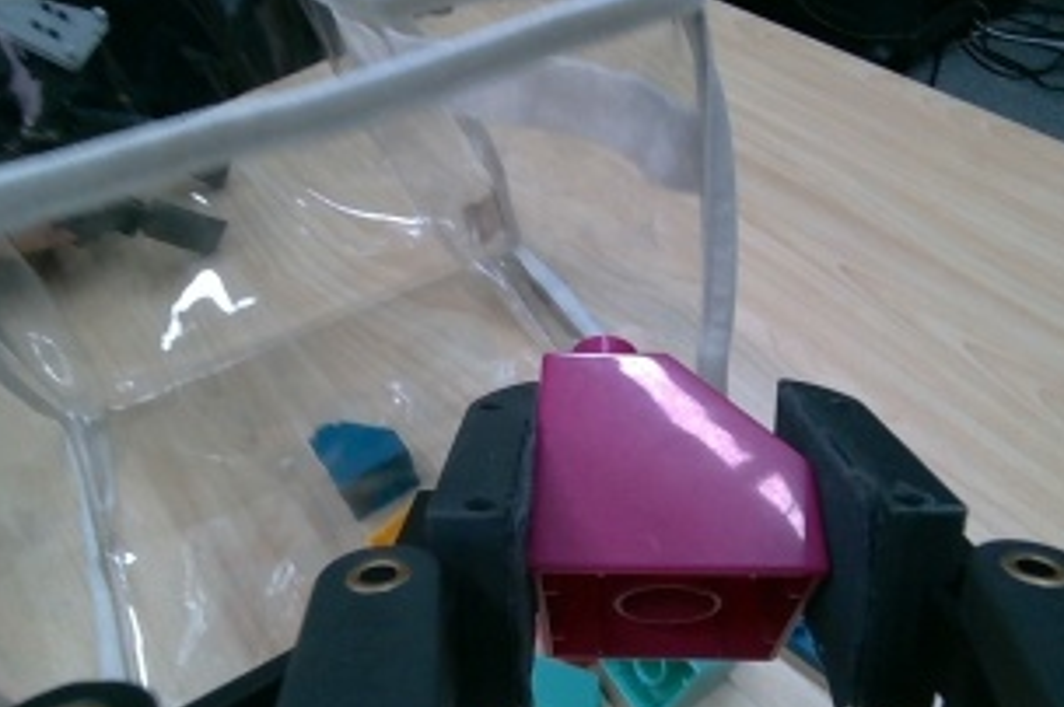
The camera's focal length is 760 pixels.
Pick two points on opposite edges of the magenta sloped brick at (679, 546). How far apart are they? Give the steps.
Actual span ≈ 4.0 cm
Endpoints: (679, 365), (679, 656)
Span in the image = 656 - 365 = 291 px
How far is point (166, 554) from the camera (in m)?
0.321
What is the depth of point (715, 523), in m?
0.088
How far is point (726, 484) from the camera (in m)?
0.092
